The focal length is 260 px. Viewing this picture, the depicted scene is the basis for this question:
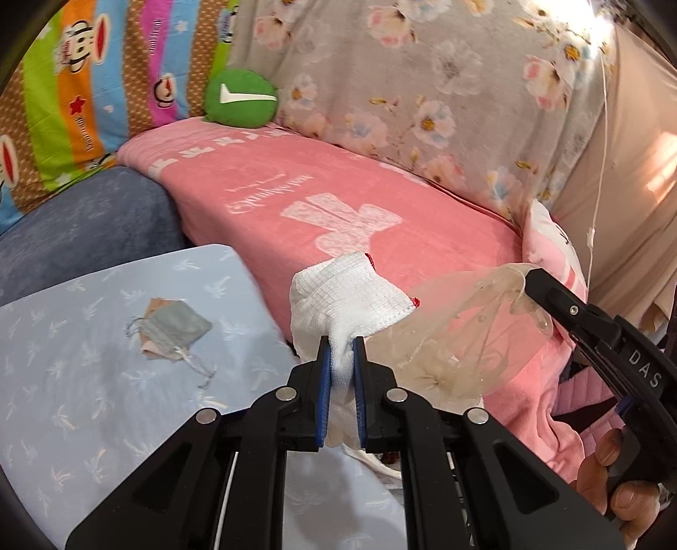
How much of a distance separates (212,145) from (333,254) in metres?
0.649

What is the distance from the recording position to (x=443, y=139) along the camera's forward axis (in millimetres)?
790

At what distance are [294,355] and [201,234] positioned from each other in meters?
0.429

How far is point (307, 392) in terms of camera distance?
80 mm

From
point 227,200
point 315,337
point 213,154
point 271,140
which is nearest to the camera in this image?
point 315,337

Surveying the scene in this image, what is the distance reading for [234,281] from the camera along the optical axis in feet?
1.445

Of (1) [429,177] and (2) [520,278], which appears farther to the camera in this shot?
(1) [429,177]

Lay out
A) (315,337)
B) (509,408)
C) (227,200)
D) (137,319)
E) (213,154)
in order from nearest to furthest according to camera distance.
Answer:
(315,337)
(137,319)
(509,408)
(227,200)
(213,154)

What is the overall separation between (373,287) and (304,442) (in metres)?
0.080

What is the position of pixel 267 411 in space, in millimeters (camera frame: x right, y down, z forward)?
(-21, 40, 67)

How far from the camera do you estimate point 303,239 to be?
492 millimetres

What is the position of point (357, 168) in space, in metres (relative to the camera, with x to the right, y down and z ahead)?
(0.063, -0.358, 0.832)

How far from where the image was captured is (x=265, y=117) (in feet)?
3.332

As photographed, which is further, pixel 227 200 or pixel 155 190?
pixel 155 190

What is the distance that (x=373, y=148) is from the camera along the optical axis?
37.71 inches

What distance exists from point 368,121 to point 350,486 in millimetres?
1073

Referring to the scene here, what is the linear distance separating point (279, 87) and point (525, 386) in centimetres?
139.0

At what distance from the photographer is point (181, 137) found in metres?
0.759

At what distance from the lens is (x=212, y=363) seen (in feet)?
1.048

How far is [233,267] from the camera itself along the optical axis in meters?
0.462

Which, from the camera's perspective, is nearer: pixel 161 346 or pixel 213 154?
pixel 161 346

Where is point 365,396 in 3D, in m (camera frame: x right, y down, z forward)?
(0.008, 0.039, 0.078)

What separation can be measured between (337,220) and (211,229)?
29.8cm
